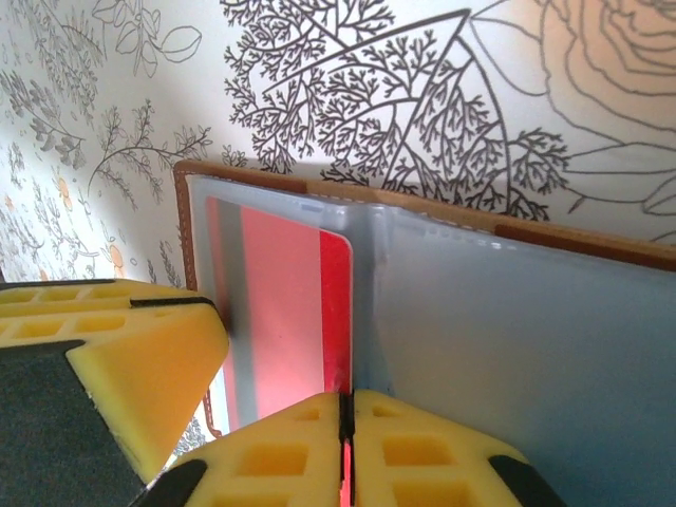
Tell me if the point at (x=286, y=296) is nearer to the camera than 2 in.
no
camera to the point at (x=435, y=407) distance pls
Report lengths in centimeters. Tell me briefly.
The distance from the camera to the point at (x=435, y=407) is 8 cm.
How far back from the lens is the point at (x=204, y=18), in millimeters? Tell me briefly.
The camera sees the point at (x=204, y=18) at a depth of 101 mm.
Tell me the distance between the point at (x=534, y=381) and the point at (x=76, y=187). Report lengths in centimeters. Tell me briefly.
The distance separating the point at (x=534, y=381) and the point at (x=76, y=187) is roughly 22 cm.
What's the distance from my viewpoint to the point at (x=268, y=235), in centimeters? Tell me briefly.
From the lens, the point at (x=268, y=235) is about 10 cm away.
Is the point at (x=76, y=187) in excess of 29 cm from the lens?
no
